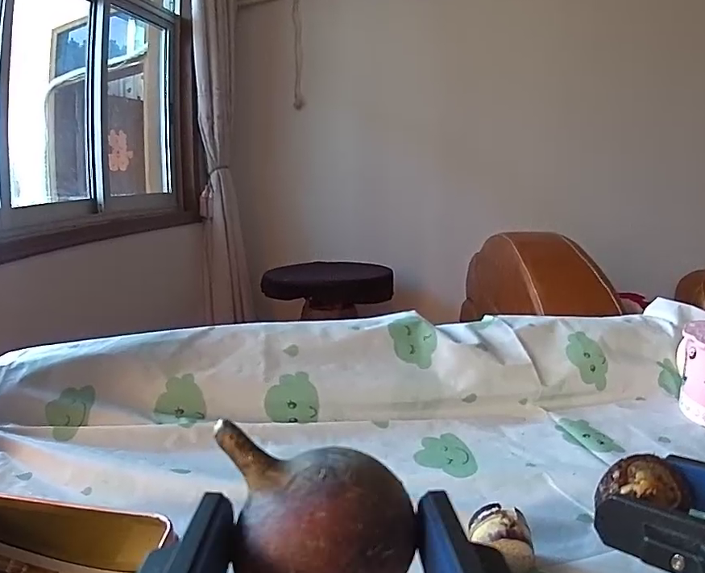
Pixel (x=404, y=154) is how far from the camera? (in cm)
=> 249.7 cm
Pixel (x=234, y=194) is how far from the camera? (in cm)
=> 237.3 cm
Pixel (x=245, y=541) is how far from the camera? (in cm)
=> 9.5 cm
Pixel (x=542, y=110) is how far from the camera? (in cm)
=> 234.3 cm
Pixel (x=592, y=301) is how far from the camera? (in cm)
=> 125.8 cm
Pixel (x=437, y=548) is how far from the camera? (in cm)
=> 9.0 cm
